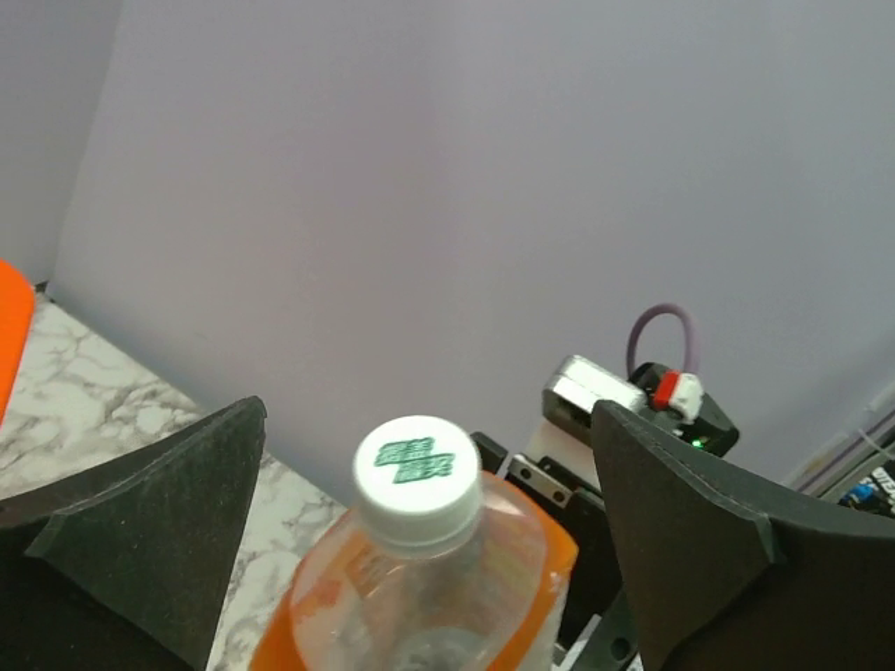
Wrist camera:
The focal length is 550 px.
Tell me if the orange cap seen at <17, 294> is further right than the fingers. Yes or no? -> no
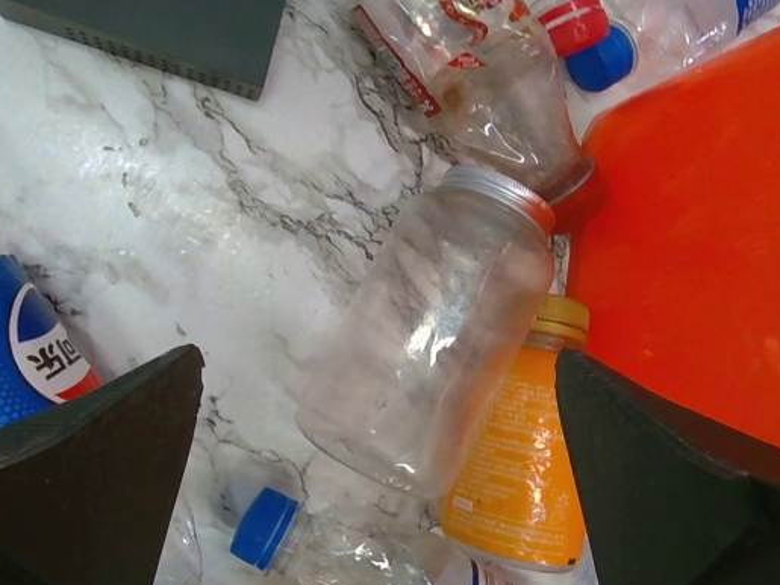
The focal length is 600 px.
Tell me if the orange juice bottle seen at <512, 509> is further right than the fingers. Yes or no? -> yes
